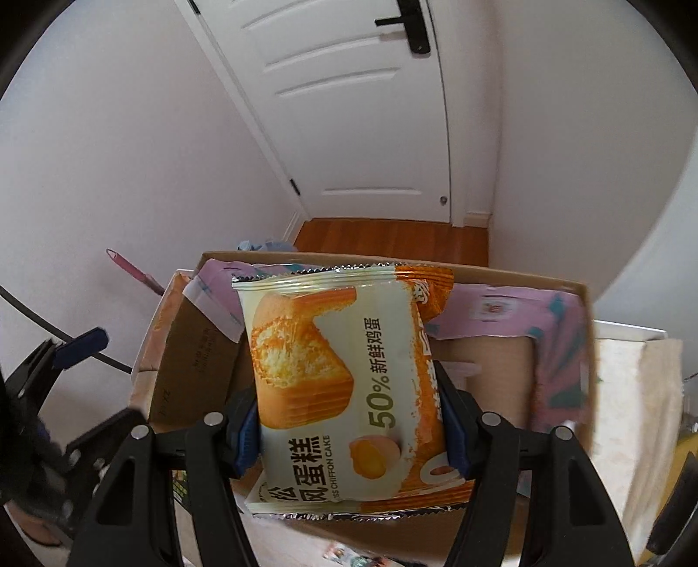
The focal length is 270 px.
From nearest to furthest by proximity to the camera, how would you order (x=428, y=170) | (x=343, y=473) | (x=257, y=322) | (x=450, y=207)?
(x=343, y=473) < (x=257, y=322) < (x=428, y=170) < (x=450, y=207)

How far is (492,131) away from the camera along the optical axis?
0.703 metres

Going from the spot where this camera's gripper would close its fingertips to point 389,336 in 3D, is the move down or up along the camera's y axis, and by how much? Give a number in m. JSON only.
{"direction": "up", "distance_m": 0.023}

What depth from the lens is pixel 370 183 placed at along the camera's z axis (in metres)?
1.124

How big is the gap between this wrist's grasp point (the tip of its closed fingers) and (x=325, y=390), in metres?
0.046

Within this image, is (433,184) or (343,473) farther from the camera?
(433,184)

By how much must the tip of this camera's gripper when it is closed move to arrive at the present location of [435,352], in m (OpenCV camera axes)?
(0.073, 0.011, 0.090)

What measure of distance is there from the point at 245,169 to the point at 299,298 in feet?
3.724

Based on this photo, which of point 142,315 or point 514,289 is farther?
point 142,315

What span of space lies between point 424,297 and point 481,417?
5.3cm

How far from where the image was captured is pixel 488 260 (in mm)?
1062

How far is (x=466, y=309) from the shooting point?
0.570 ft

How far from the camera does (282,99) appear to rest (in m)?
0.797

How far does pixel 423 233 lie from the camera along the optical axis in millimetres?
1217

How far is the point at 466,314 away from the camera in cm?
17.9

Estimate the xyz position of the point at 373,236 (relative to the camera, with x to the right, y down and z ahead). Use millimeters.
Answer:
(118, -299, 1288)

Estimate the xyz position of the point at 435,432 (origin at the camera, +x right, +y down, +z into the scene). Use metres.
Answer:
(0.029, 0.046, 0.079)

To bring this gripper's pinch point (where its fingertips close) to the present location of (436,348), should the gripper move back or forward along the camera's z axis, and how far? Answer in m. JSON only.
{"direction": "forward", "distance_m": 0.090}

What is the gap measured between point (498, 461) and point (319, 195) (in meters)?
1.363

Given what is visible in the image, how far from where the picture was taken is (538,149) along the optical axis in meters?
0.345

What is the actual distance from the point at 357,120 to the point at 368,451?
103.7cm

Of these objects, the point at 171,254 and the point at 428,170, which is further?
the point at 428,170

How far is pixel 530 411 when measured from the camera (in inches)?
6.71

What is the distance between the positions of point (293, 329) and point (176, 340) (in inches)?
6.80

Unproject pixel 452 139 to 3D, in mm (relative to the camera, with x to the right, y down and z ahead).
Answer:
(374, -572, 794)

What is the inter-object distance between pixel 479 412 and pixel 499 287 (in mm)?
93

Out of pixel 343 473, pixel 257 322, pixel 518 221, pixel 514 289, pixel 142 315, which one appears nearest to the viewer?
pixel 343 473
